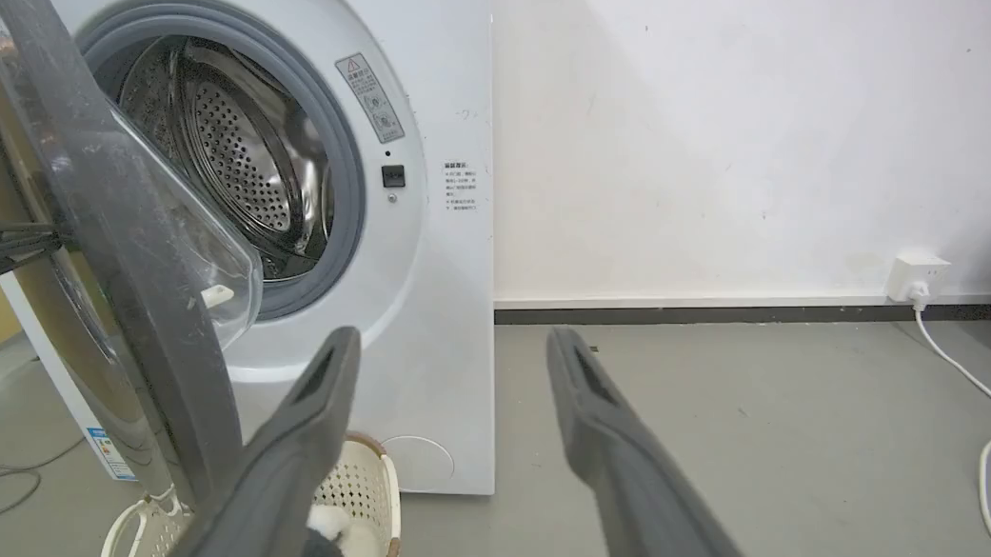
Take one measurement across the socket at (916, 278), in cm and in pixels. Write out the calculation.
Physical span ≈ 10.5 cm
Edges: (891, 268), (939, 288)
Span in pixels = √((939 - 891)² + (288 - 268)²) = 52 px
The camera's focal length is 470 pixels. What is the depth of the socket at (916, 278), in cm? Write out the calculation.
Depth = focal length · physical span / span in pixels = 470 · 10.5 / 52 = 94.9 cm
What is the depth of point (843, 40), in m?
0.757
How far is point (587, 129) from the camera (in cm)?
86.7
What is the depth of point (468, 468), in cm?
63.7
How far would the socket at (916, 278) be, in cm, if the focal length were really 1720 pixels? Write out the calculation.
Depth = focal length · physical span / span in pixels = 1720 · 10.5 / 52 = 347.3 cm
